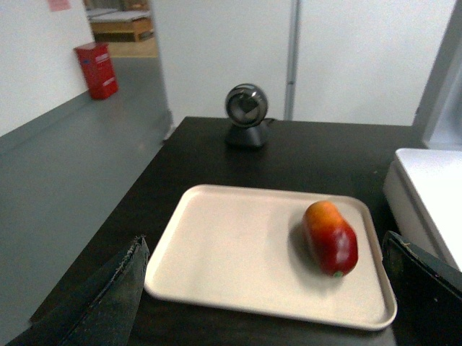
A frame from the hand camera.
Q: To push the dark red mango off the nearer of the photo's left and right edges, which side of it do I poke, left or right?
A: left
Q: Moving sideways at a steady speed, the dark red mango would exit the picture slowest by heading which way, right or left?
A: left
